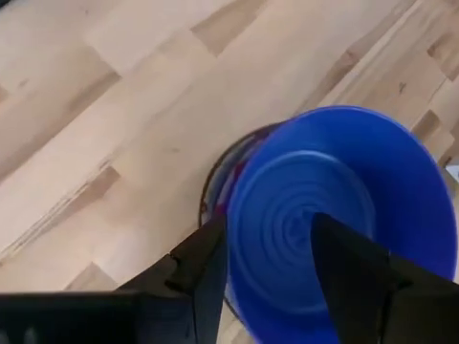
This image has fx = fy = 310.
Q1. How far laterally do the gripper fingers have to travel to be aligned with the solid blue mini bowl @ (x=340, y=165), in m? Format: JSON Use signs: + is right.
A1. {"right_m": 0.047}

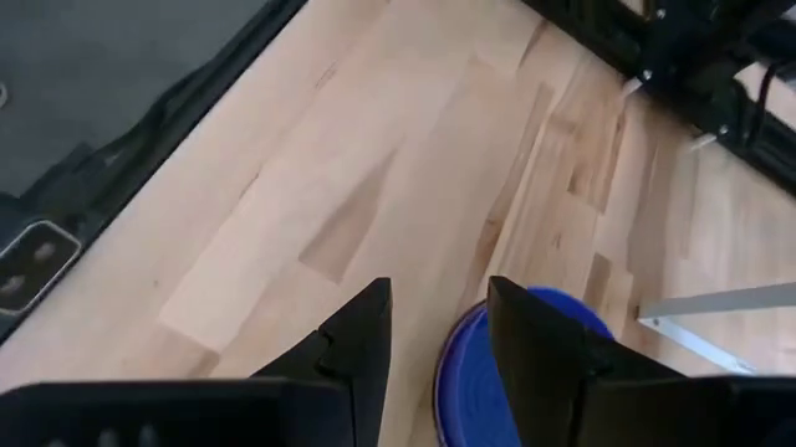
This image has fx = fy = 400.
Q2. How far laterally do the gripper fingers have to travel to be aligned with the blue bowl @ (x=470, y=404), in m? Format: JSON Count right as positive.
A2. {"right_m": 0.028}

